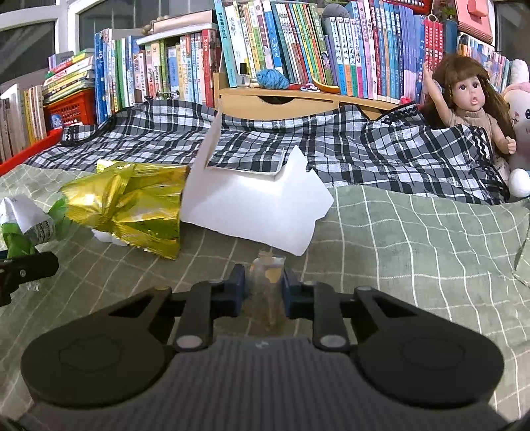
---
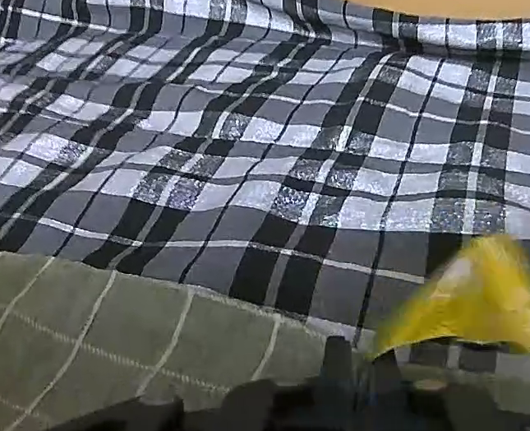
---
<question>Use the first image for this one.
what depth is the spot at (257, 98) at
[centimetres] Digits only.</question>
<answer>46.2</answer>
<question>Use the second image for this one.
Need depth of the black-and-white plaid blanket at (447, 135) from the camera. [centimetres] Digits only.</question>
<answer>26.5</answer>
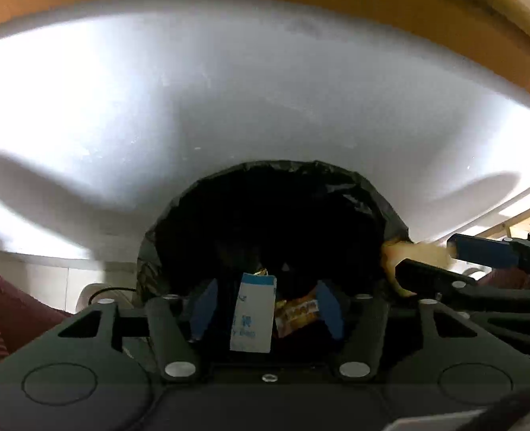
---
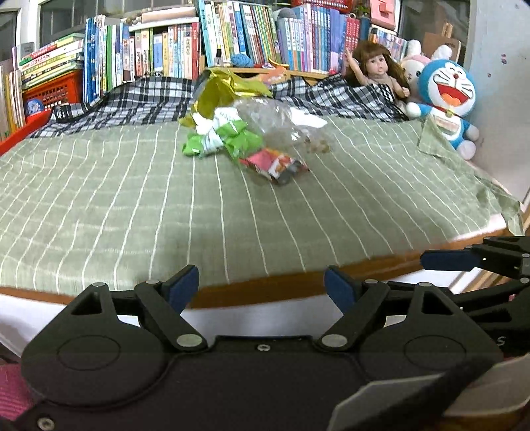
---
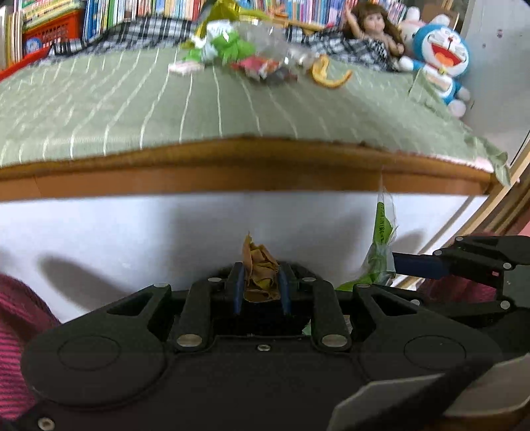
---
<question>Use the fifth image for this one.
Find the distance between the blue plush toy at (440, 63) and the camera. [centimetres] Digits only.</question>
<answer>41.6</answer>
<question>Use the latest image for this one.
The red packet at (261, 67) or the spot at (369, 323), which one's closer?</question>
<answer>spot at (369, 323)</answer>
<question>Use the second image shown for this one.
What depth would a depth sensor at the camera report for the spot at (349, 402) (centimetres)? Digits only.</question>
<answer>9.6</answer>
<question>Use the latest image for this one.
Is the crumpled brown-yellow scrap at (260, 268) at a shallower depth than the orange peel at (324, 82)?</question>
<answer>yes</answer>
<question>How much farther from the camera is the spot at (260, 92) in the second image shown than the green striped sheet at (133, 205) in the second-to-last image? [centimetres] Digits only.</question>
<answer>8.5</answer>
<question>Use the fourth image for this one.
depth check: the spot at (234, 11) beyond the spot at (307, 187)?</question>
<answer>yes</answer>
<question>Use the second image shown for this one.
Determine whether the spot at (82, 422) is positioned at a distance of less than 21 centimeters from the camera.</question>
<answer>yes</answer>
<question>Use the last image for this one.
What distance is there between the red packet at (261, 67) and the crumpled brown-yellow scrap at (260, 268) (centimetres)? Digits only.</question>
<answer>21.9</answer>
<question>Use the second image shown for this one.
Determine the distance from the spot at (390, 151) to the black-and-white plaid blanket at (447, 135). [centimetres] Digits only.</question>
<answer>3.0</answer>
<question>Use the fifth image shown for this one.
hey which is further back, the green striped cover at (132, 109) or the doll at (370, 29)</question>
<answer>doll</answer>
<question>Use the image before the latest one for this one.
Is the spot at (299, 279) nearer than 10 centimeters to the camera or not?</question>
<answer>no</answer>
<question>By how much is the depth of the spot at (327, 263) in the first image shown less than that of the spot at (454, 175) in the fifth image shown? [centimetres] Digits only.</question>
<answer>8.1</answer>
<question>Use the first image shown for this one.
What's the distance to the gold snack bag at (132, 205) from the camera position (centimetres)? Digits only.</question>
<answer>17.8</answer>
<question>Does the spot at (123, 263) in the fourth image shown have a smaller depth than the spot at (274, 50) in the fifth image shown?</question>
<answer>yes</answer>
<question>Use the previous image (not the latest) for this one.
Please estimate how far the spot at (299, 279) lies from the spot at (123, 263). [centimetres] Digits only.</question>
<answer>14.0</answer>
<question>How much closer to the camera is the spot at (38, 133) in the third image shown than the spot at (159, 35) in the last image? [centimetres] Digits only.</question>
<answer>31.3</answer>
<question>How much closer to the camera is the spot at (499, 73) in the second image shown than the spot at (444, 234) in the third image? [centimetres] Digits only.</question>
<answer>22.1</answer>
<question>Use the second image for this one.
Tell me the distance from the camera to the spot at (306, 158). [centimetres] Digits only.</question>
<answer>25.7</answer>
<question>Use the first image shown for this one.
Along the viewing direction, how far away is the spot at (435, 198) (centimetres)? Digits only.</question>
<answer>23.7</answer>
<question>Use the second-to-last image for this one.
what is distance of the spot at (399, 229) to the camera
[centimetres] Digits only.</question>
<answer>22.8</answer>
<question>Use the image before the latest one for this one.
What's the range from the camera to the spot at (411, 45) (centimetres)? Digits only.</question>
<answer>56.4</answer>
